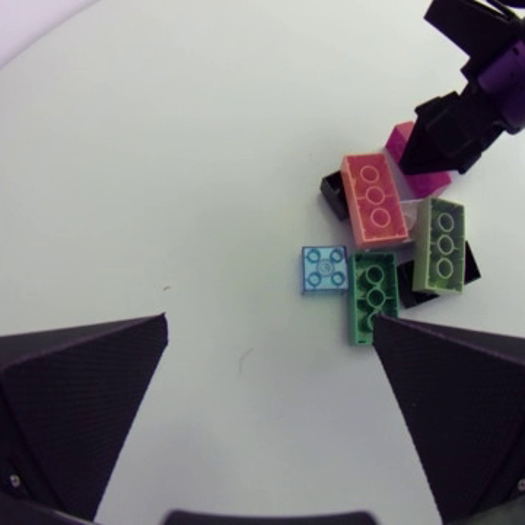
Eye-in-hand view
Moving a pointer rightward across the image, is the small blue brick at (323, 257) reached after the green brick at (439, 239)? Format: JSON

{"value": "no"}

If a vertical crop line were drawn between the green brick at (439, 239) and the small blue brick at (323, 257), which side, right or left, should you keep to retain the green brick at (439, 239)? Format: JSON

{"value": "right"}

